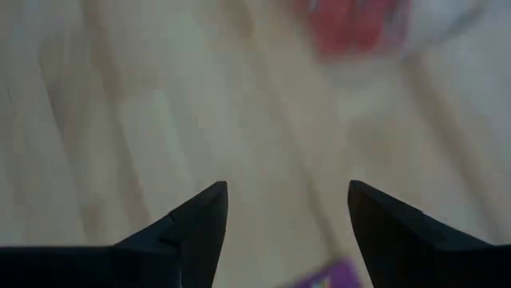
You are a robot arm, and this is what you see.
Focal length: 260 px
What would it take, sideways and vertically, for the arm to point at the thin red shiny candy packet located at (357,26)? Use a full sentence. To aim the arm at the thin red shiny candy packet located at (357,26), jog it 0.078 m to the right and 0.074 m up.
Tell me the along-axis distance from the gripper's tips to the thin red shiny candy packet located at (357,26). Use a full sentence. The forward offset of the thin red shiny candy packet located at (357,26) from the gripper's fingertips along the tool axis is 0.157 m.
